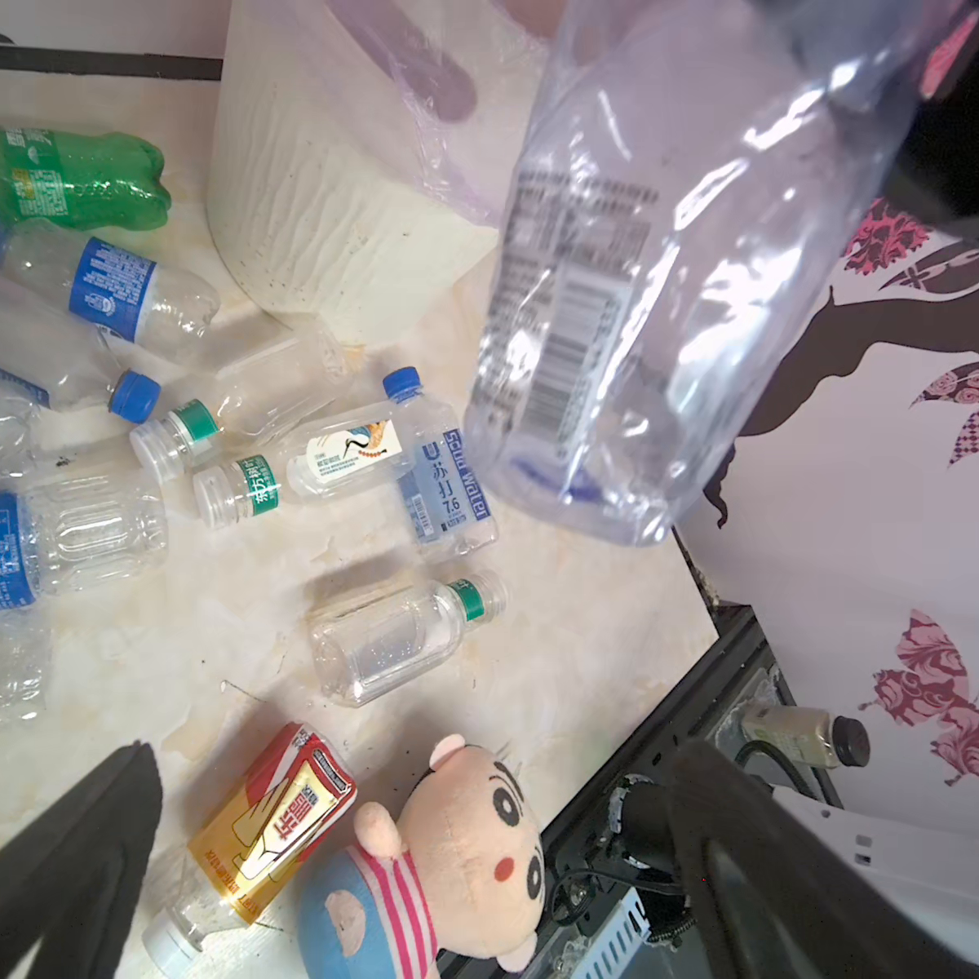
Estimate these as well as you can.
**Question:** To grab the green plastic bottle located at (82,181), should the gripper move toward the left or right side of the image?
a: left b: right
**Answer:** a

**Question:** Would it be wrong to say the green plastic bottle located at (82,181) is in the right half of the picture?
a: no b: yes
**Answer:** b

